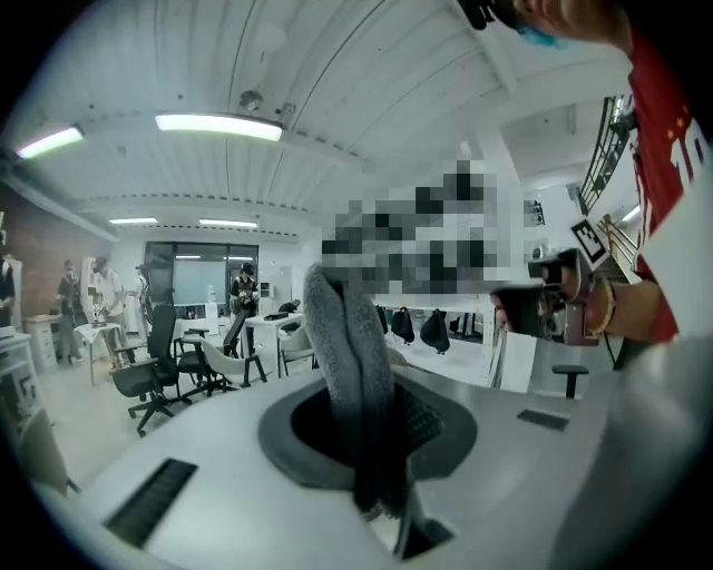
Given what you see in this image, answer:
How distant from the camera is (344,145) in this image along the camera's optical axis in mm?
1782

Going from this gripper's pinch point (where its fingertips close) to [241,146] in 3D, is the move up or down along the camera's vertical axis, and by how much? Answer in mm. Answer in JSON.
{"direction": "up", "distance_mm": 1794}

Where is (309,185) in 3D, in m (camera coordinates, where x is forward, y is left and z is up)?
(2.626, 0.892, 1.712)

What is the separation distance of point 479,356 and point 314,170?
3.034 metres

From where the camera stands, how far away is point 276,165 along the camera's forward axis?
2013mm

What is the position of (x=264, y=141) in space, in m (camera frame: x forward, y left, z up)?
(1.494, 1.148, 1.698)

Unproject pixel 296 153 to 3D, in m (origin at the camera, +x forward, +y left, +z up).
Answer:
(1.840, 0.849, 1.748)

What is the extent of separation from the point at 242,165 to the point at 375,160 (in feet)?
6.435

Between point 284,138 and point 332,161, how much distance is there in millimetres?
655

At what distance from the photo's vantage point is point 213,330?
11.673 ft

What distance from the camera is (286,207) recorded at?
10.992ft

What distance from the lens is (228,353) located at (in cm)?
130.7

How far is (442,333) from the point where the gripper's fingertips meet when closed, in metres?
0.980

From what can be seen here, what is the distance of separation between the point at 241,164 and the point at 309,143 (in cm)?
114.4

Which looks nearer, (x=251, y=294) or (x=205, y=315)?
(x=251, y=294)

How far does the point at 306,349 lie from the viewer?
1617mm

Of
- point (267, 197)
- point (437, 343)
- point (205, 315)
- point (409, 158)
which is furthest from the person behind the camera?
point (205, 315)

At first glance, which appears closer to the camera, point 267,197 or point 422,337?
point 422,337

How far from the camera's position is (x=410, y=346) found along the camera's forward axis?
134.7 centimetres

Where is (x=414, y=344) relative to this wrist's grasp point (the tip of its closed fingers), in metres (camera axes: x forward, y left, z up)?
(1.277, -0.474, -0.491)

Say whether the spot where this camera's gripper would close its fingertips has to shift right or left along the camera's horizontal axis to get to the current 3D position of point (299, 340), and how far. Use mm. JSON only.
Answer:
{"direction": "left", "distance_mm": 621}

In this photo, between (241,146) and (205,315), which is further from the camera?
(205,315)

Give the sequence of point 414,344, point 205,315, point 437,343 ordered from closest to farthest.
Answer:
1. point 437,343
2. point 414,344
3. point 205,315

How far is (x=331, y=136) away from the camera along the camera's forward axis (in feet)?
5.322

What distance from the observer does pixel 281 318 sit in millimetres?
2065

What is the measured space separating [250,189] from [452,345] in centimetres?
376.2

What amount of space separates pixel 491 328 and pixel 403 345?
774mm
